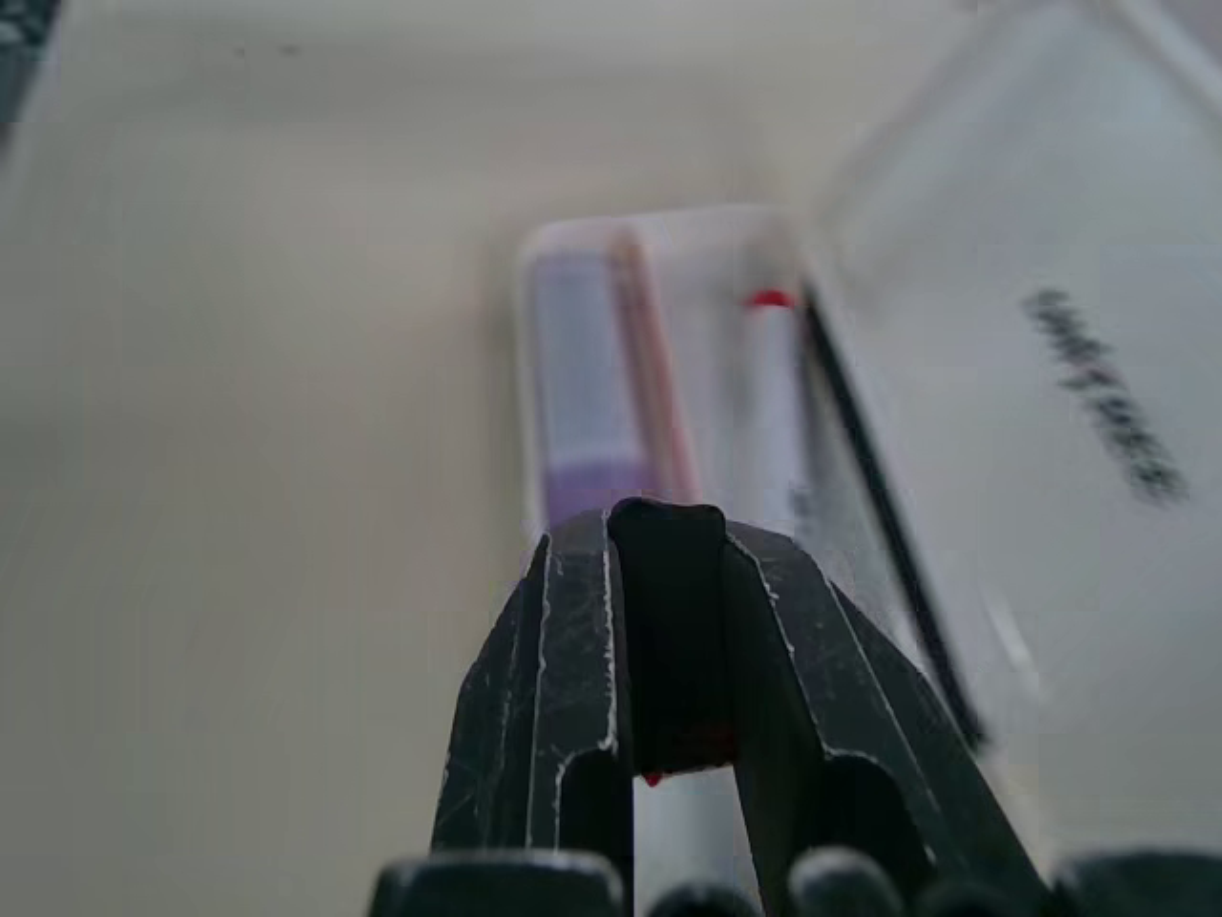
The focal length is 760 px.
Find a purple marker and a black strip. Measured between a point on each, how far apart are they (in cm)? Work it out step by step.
Purple marker: at (592, 430), depth ~ 19.3 cm
Black strip: at (936, 648), depth ~ 16.4 cm
Difference across the image ~ 8.9 cm
Depth difference = 19.3 - 16.4 = 2.9 cm
Distance = sqrt(difference across the image**2 + depth difference**2) = sqrt(8.9**2 + 2.9**2) = 9.4 cm
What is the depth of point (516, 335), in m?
0.23
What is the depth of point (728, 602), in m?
0.08
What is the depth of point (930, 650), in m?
0.17
